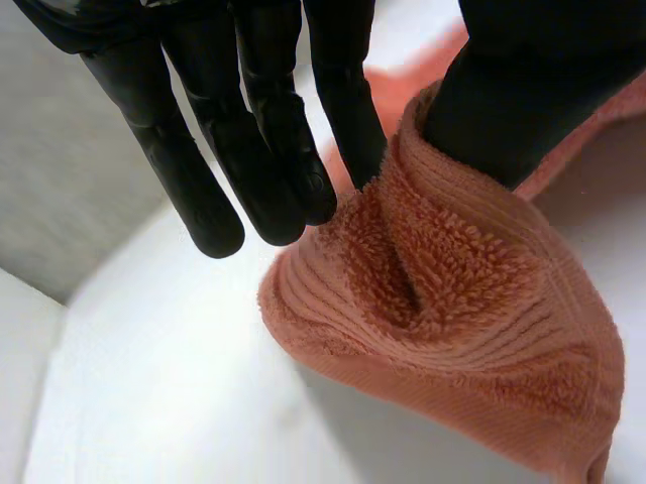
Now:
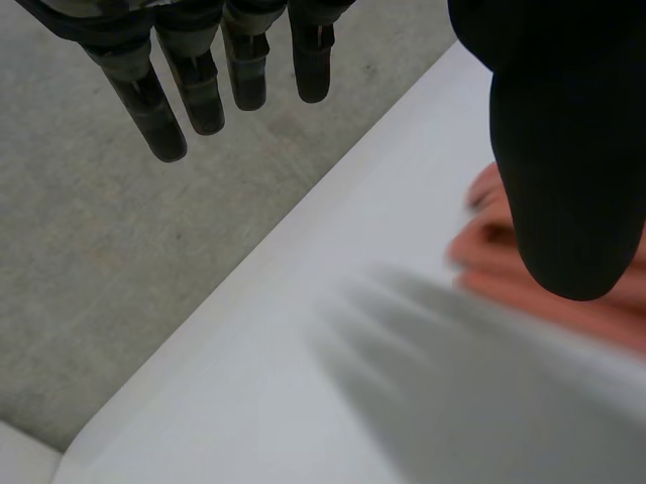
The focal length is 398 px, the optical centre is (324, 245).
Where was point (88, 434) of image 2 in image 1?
[89, 288]
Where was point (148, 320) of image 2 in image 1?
[141, 197]
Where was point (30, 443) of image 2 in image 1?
[37, 293]
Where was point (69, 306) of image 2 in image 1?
[69, 176]
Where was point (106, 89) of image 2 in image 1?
out of view
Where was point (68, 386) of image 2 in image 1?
[67, 250]
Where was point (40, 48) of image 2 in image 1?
out of view
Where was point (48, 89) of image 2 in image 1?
out of view
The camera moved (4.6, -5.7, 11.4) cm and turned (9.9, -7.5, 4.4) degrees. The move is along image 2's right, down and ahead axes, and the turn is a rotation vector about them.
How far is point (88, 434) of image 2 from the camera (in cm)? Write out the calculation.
In image 1: (89, 288)
Lens distortion: small
Corrected for the turn = (89, 288) rotated by (-9.9, 7.5, -4.4) degrees = (154, 370)
Disparity in x = 154 − 88 = 66 px
Pixels from centre = 154 − 324 = -170 px
Depth = (focal length × move right − pixels from centre × move ahead) ÷ disparity = (398 × 4.6 − (-170) × 11.4) ÷ 66 = (1830.8 − (-1938)) ÷ 66 = 3768.8 ÷ 66 = 57.1 cm
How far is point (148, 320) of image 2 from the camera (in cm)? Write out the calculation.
In image 1: (141, 197)
Lens distortion: small
Corrected for the turn = (141, 197) rotated by (-9.9, 7.5, -4.4) degrees = (201, 278)
Disparity in x = 201 − 148 = 53 px
Pixels from centre = 201 − 324 = -123 px
Depth = (focal length × move right − pixels from centre × move ahead) ÷ disparity = (398 × 4.6 − (-123) × 11.4) ÷ 53 = (1830.8 − (-1402.2)) ÷ 53 = 3233 ÷ 53 = 61.0 cm
